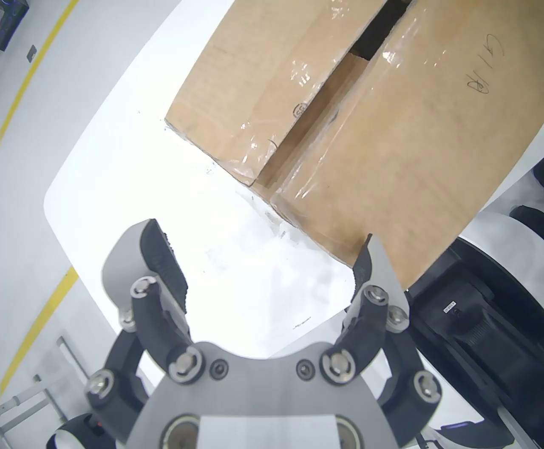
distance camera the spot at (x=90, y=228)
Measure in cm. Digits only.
42.6
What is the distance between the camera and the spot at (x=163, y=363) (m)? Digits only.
0.061
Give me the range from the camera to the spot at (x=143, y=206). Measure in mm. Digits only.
387
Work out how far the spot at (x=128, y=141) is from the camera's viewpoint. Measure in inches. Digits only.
15.2
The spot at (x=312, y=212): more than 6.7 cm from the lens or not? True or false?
true
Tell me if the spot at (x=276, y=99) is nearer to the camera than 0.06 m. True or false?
false
